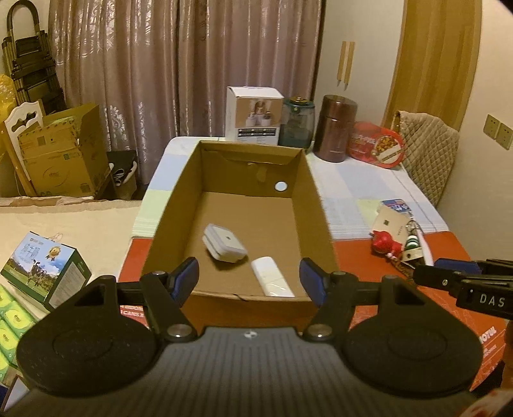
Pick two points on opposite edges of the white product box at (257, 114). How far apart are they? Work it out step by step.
Physical span ≈ 15.8 cm
Opposite edges: (225, 113), (281, 116)
Span in the image = √((281 − 225)² + (116 − 113)²) = 56 px
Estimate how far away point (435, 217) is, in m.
0.53
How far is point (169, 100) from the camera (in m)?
1.42
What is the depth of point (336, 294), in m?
0.08
